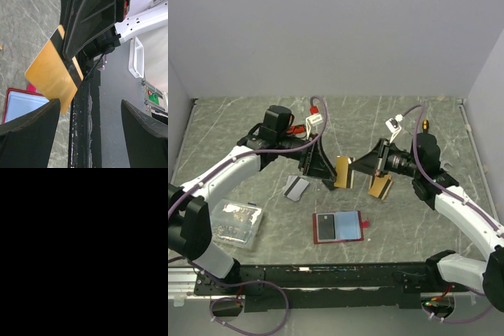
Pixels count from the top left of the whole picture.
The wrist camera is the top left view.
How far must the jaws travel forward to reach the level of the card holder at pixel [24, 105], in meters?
0.093 meters
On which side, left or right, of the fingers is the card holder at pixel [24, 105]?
left
